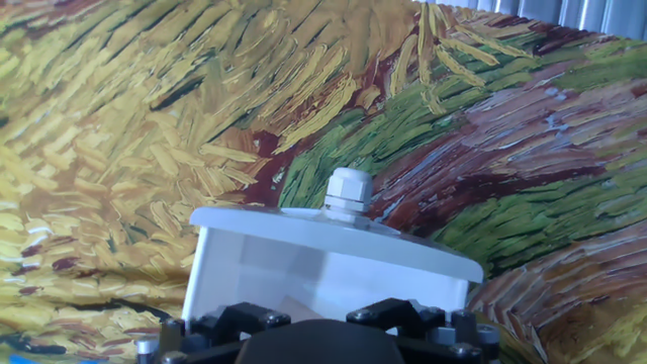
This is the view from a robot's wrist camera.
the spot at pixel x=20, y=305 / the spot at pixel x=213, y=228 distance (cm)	32.2
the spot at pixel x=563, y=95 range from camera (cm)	43.0
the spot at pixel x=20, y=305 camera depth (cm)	46.0
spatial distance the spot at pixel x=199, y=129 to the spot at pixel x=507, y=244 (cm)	31.7
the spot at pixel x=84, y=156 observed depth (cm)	46.1
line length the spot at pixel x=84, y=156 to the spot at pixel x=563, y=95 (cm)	47.0
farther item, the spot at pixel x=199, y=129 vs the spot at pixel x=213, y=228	spot at pixel x=199, y=129
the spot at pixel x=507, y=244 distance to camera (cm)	43.0
